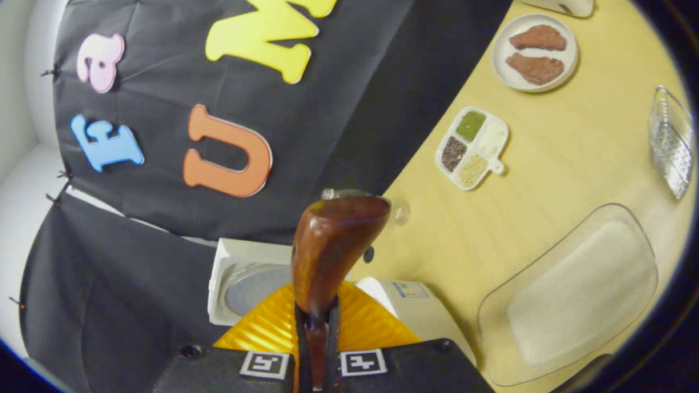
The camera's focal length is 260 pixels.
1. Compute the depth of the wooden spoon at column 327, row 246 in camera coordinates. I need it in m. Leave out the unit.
0.083
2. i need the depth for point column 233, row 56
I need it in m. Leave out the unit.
0.530
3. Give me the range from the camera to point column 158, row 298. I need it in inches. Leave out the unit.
31.8
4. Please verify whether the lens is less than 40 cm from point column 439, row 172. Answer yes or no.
no
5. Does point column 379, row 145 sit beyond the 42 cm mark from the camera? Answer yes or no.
yes
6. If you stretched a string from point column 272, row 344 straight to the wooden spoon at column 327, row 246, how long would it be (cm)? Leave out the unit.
4.8
